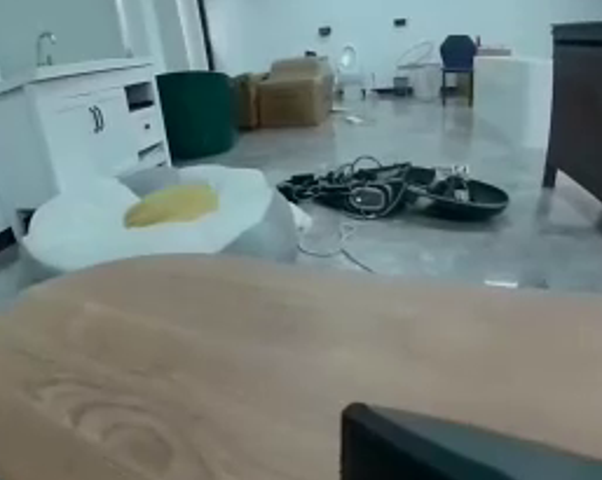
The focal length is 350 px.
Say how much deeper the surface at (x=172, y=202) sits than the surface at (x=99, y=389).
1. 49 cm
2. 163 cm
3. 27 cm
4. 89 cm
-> 4
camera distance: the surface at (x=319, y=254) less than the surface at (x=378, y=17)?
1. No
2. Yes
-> 2
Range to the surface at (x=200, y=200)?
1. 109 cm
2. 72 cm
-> 1
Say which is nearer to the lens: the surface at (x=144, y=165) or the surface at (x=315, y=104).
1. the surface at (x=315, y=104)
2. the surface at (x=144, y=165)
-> 2
